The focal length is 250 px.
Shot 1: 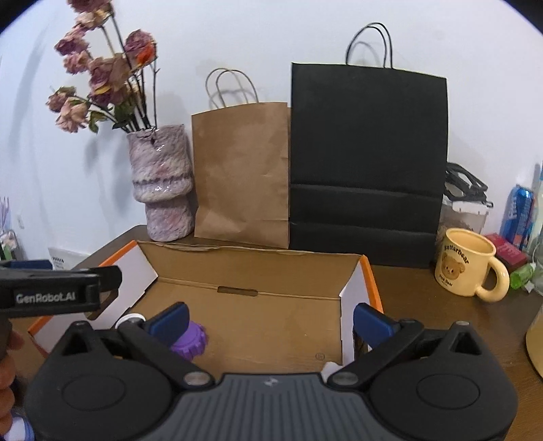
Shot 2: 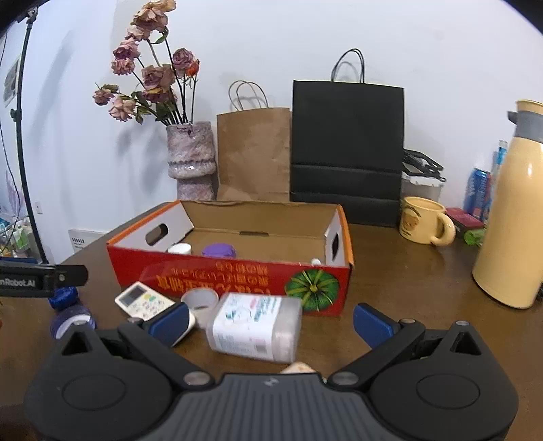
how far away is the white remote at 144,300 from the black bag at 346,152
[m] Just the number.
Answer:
0.475
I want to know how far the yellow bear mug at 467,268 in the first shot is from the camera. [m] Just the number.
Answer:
0.286
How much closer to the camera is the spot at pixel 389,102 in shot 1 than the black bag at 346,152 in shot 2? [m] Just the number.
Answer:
0.207
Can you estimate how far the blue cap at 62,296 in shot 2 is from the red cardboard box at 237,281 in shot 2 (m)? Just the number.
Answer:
0.268
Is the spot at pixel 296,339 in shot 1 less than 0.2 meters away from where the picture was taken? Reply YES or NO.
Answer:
NO.
